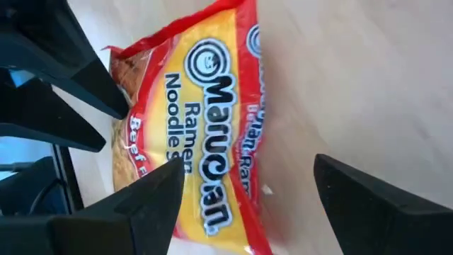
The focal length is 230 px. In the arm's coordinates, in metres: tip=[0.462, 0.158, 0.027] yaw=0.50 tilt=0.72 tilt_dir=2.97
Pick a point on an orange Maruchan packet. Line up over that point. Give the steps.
Orange Maruchan packet: pixel (187, 71)
Where the gripper would land: (255, 165)
Error right in the picture ≈ -0.028 m
Error up in the picture ≈ 0.047 m
Picture right, in the arm's axes = (cos(yaw), sin(yaw)) = (cos(0.50), sin(0.50)) = (0.878, 0.479)
Picture up, in the arm's axes = (-sin(yaw), cos(yaw)) = (-0.479, 0.878)
Move = error right × picture right + error up × picture up = -0.028 × (0.878, 0.479) + 0.047 × (-0.479, 0.878) = (-0.047, 0.028) m
Goal = tip + move = (0.462, 0.158) + (-0.047, 0.028) = (0.415, 0.186) m
Length of the move = √((-0.047)² + 0.028²) = 0.055 m
Lined up before the move (within 0.02 m)? 0.055 ≥ 0.02, so no
